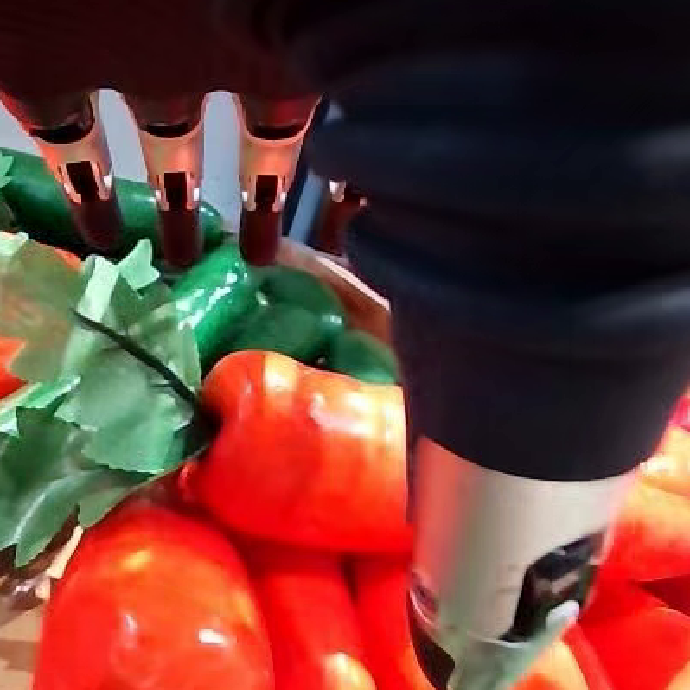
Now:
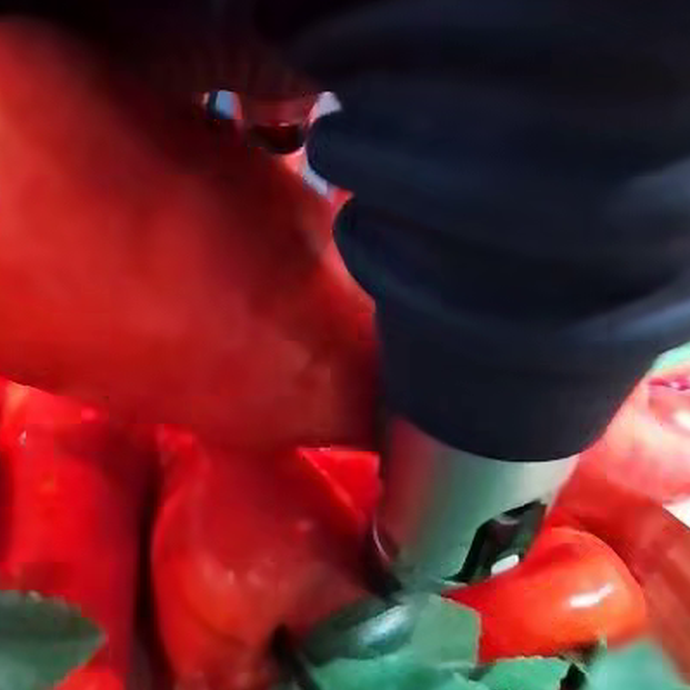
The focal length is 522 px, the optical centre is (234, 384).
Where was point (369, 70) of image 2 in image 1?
on the gripper
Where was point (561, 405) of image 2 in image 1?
on the gripper
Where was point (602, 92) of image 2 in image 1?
on the gripper
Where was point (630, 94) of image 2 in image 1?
on the gripper
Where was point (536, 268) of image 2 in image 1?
on the gripper
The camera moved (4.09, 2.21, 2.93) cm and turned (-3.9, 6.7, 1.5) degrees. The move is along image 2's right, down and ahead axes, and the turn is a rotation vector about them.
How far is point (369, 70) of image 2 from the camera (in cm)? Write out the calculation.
Match in image 1: it moves with the camera, so can't triangulate
Estimated depth ≈ 5.0 cm
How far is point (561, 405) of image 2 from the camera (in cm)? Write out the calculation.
Match in image 1: it moves with the camera, so can't triangulate
Estimated depth ≈ 6.1 cm
